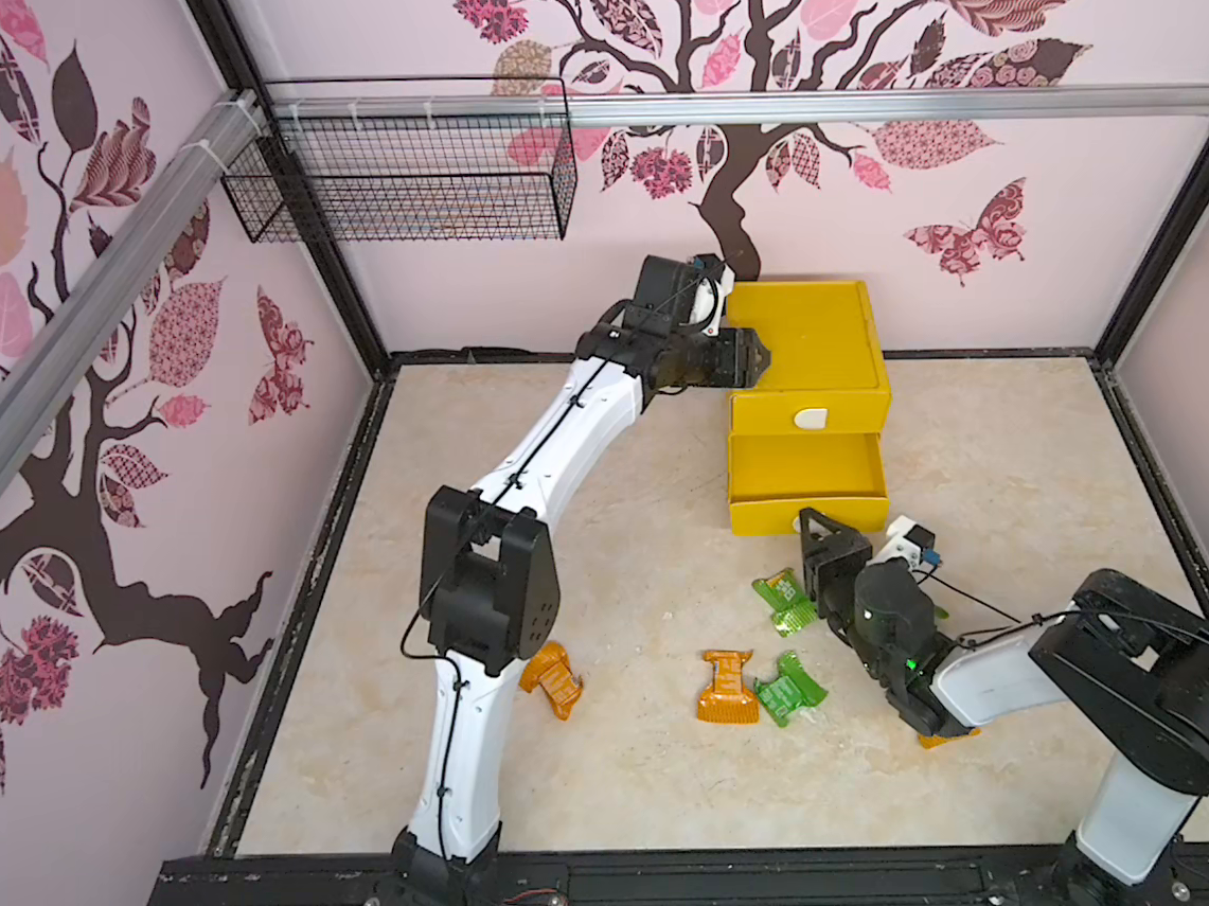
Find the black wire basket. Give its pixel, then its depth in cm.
(290, 179), 99.7 cm
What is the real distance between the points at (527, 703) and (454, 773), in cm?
26.7
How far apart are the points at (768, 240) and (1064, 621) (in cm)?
73.8
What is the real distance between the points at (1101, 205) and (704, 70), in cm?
59.2
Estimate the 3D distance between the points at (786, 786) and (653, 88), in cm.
83.4
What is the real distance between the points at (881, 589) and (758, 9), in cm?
66.8
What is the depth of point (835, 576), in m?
0.811
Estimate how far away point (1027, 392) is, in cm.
119.3
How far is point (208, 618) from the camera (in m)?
0.871
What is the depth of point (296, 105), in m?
0.923
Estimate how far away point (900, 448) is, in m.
1.124
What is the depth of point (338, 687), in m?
0.900
